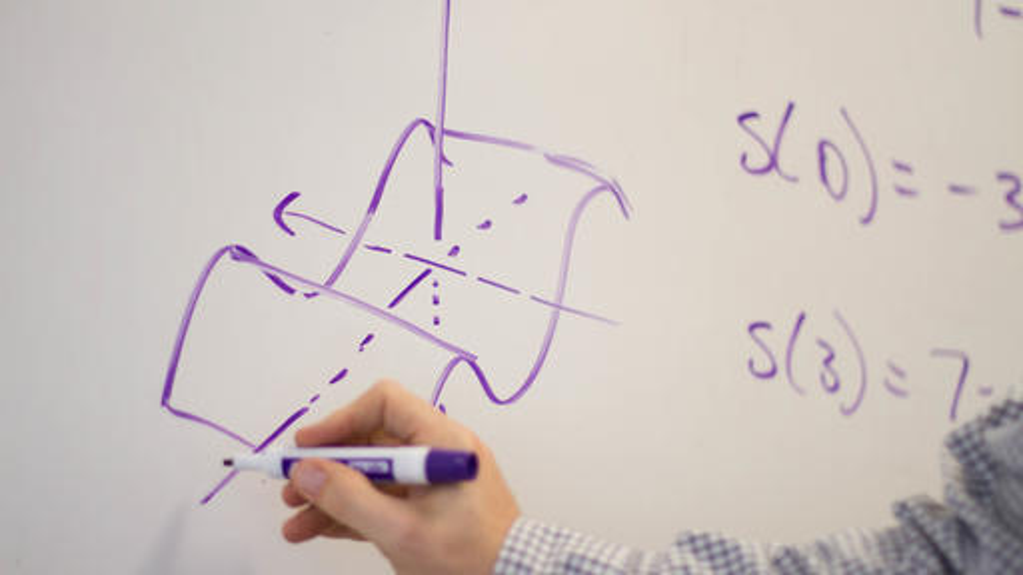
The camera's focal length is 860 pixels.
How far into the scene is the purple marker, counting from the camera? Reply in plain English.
Maybe 420mm.

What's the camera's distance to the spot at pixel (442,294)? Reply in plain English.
485mm or so.

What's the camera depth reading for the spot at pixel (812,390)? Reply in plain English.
The camera is 479mm from the spot at pixel (812,390).

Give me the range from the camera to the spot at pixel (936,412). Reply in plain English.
Approximately 477mm.

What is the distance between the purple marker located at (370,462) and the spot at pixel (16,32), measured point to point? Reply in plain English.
About 321mm, straight-line.

